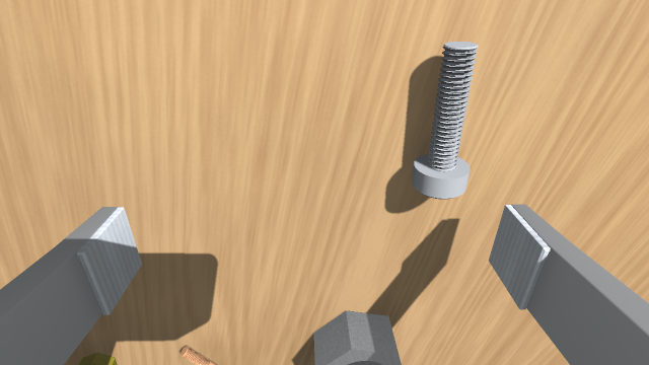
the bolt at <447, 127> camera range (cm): 9.0
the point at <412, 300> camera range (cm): 14.1
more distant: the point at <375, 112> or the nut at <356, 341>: nut at <356, 341>
